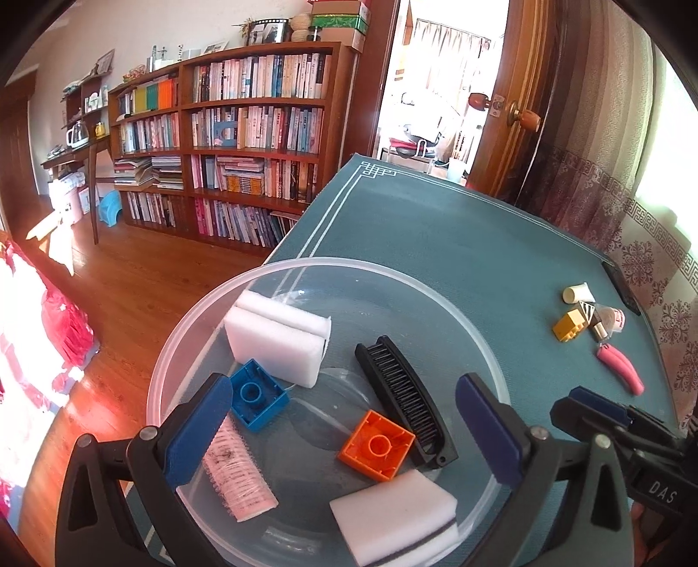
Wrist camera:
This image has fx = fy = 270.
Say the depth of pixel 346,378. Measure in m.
About 0.181 metres.
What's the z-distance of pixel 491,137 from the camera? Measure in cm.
The camera is 45.0 centimetres from pixel 491,137.
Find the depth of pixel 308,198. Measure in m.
The camera is 1.193 metres from pixel 308,198.
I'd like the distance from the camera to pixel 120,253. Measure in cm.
It's roughly 128.1 centimetres from the lens.
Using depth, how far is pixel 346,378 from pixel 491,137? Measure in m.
I get 0.592 metres.
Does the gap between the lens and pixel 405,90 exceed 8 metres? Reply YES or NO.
NO
